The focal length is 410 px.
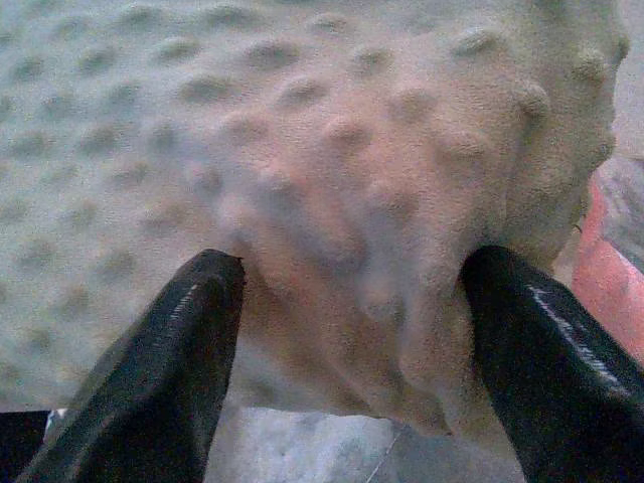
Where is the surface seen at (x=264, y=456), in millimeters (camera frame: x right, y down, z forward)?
(-69, 254, 476)

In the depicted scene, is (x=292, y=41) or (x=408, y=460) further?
(x=408, y=460)

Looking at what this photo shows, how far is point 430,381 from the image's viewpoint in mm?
93

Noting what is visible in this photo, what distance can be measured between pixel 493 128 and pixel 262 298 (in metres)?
0.066

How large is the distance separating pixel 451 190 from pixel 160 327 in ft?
0.199

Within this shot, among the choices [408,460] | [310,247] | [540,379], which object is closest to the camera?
[540,379]

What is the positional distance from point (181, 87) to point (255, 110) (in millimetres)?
23

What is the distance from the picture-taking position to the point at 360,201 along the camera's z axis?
89 mm

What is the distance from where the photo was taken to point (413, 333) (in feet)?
0.300

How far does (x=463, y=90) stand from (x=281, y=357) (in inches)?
3.03

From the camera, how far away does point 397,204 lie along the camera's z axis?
0.278 feet

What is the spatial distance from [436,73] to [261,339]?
76 millimetres

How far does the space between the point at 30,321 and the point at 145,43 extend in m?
0.085

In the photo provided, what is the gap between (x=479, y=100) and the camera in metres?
0.088

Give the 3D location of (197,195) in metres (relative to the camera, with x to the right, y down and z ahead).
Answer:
(-0.033, -0.011, 0.107)

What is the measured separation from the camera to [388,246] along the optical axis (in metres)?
0.089

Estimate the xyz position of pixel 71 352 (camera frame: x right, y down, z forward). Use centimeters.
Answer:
(-6.8, 3.1, 11.1)

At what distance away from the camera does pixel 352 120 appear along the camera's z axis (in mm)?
92

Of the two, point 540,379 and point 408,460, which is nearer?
point 540,379

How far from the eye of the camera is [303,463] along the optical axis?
464 millimetres

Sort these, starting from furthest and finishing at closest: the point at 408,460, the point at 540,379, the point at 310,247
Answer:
the point at 408,460 → the point at 310,247 → the point at 540,379

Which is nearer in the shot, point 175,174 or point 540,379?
point 540,379

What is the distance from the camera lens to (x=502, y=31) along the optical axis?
3.66 inches
